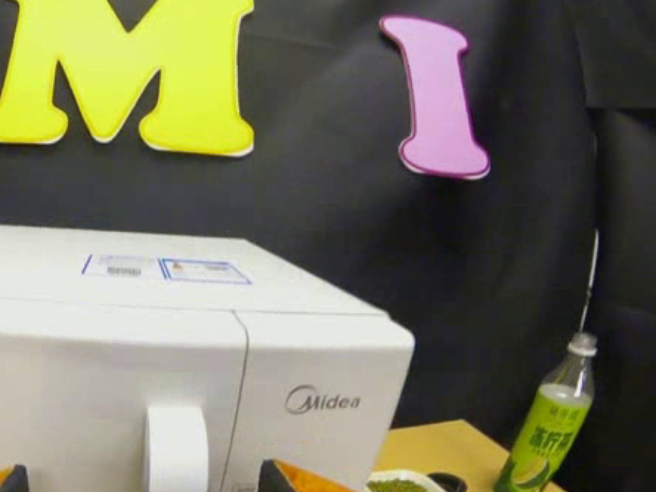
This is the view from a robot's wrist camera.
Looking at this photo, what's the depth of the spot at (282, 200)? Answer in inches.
I'd estimate 23.9 inches.
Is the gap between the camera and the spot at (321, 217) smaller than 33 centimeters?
No.
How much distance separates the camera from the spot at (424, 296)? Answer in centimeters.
Close to 72.3 centimeters.
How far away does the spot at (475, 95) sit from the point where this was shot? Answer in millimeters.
It's about 743 millimeters away.
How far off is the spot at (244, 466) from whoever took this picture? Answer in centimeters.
Approximately 16.7 centimeters.
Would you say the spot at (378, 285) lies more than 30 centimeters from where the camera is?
Yes.
